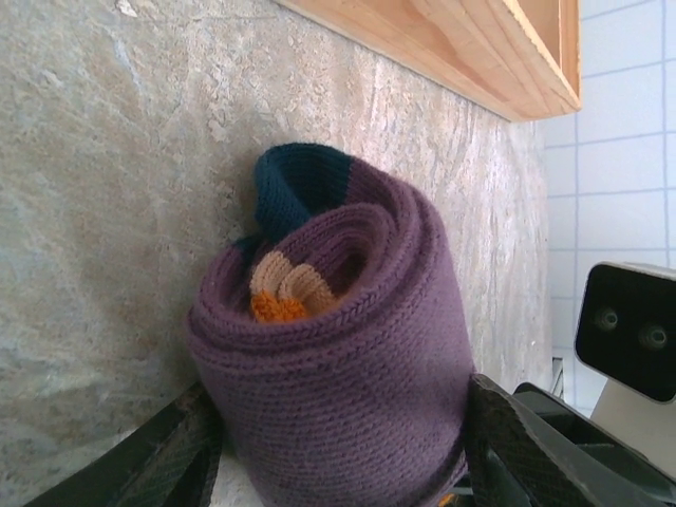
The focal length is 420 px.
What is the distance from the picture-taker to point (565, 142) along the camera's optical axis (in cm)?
51.0

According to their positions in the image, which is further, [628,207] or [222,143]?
[628,207]

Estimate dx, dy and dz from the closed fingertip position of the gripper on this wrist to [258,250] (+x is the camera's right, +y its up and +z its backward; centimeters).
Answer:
(-2.0, 3.4, -0.5)

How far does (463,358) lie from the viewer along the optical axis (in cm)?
8.7

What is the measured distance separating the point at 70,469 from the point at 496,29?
17.5cm

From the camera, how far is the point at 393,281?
0.071 meters

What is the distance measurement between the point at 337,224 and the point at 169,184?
0.038m

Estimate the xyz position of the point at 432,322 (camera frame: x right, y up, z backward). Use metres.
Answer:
(0.017, -0.012, -0.075)

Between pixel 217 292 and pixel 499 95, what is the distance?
22.3 centimetres

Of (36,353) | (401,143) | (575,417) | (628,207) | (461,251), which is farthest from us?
(628,207)

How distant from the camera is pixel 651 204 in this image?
1.549 ft

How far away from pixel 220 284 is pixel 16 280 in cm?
3.4

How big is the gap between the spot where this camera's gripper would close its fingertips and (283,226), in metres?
0.042

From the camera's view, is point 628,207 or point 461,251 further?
point 628,207

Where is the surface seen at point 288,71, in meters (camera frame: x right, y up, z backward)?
(-0.014, 0.054, -0.121)

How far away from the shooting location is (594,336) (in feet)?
0.517

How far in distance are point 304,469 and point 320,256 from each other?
0.041 m

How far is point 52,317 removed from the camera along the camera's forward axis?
72 millimetres

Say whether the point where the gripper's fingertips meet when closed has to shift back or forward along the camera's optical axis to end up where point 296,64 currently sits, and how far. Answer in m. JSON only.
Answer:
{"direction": "forward", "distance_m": 0.028}

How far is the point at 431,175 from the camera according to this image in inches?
8.08

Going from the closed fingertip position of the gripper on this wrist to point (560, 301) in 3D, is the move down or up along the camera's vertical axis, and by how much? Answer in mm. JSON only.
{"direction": "down", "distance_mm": 28}

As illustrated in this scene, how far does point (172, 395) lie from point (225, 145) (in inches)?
2.35

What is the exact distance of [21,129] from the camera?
0.068m

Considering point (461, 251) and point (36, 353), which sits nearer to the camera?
point (36, 353)

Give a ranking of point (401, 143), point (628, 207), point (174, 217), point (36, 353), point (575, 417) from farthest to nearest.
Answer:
point (628, 207) > point (401, 143) > point (575, 417) > point (174, 217) > point (36, 353)

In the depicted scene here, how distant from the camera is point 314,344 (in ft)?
0.223

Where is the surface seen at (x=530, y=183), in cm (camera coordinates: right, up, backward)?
(19.0, 7.1, -40.4)
